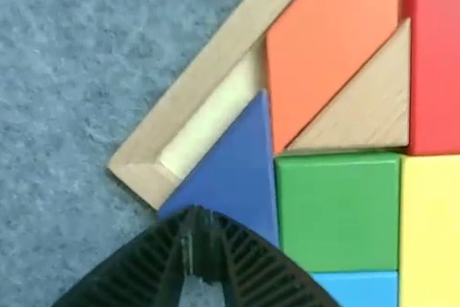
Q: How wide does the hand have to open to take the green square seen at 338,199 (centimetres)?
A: Just about 3.5 cm.
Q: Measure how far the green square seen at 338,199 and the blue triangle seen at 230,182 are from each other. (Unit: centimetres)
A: It's about 3.2 cm.
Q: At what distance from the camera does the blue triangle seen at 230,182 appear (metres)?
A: Maybe 0.124 m.
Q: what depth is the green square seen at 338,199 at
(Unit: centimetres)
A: 12.6 cm.
